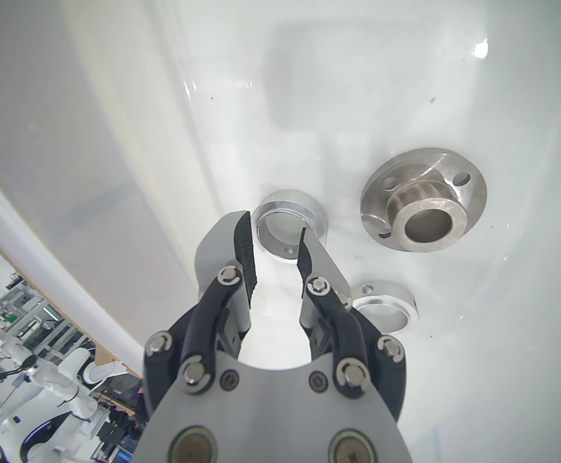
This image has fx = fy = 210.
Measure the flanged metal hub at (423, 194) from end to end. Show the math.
Real size ~ 4.8 cm
Endpoints: (423, 148), (423, 251)
Apparent size = 251 - 148 = 103 px
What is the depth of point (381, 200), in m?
0.10
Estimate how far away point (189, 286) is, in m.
0.22
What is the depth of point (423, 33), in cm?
7.2
